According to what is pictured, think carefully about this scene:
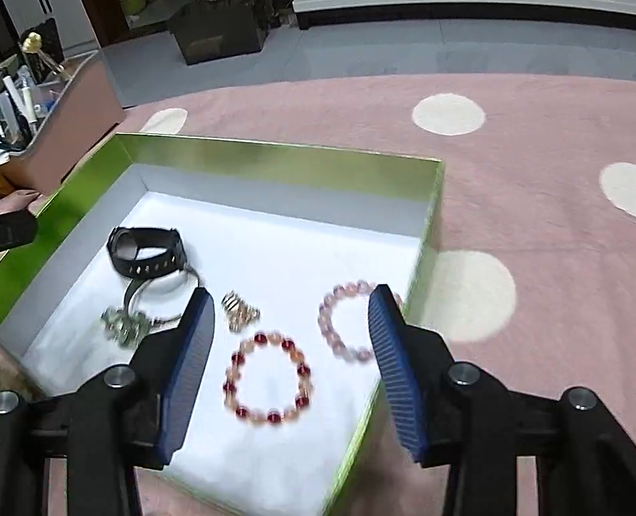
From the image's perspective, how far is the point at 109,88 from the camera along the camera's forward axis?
0.46m

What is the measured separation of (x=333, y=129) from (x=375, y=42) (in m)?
1.32

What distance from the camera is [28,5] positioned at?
1942 mm

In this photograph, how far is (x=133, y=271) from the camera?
277mm

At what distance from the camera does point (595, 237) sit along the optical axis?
256 millimetres

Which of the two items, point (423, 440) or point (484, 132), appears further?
point (484, 132)

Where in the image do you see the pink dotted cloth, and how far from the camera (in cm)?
(603, 292), 23.0 cm

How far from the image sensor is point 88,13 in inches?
78.80

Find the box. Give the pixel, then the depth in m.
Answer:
(278, 466), 0.207 m

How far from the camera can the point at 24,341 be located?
0.890 ft

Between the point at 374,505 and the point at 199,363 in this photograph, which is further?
the point at 374,505

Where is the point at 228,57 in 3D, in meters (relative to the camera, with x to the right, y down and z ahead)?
(-0.387, -0.861, 1.610)

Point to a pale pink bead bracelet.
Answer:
[346,321]

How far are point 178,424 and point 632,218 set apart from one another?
13.13 inches

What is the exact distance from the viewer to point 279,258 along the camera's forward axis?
298 mm

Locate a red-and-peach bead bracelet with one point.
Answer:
(269, 378)

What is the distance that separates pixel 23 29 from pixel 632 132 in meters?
3.40

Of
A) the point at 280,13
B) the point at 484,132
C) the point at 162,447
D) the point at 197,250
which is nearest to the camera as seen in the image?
the point at 162,447

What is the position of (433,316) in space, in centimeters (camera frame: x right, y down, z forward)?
(7.2, 3.8, 25.0)

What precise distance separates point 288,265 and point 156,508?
0.19 metres

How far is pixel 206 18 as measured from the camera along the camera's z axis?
4.847 feet
